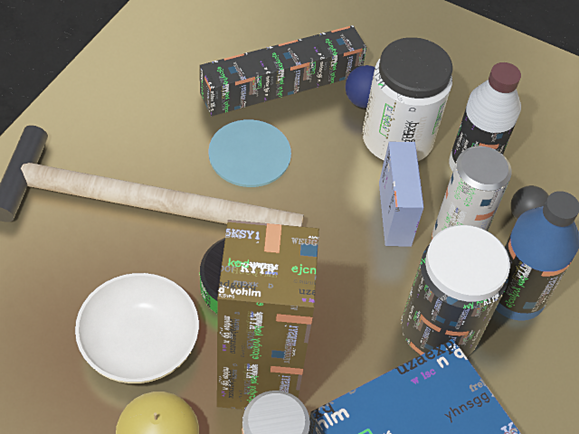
Q1. How far is the jar seen at [455, 289] from me, looking through this camera? No need to be exact.
A1. 33 inches

Q2. What's the depth of the point at [261, 314] in this frame? No need to be exact.
A2. 30 inches

Q3. Report the depth value at the bottle seen at [489, 112]. No need to be exact.
A3. 39 inches

Q4. Could you tell me how far apart the coaster seen at [250, 153] and the bowl seen at [137, 327] really are? No need to be exact.
A4. 10 inches

